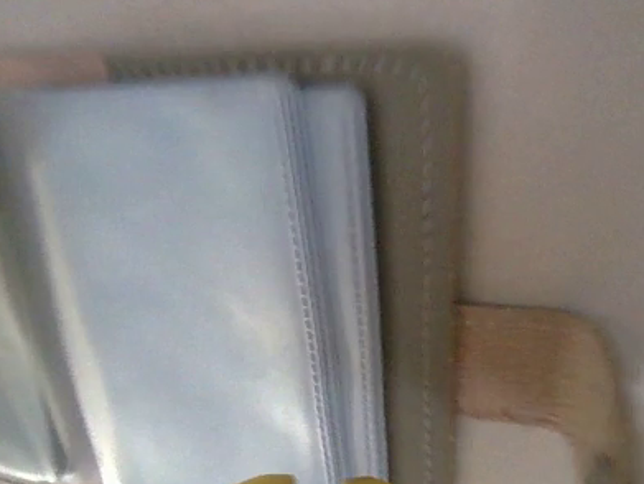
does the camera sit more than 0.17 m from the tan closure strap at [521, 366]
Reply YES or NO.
NO
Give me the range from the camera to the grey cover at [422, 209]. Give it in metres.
Roughly 0.101 m.
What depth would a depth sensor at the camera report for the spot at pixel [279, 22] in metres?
That's 0.101 m.
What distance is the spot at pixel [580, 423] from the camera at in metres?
I'd say 0.104 m.
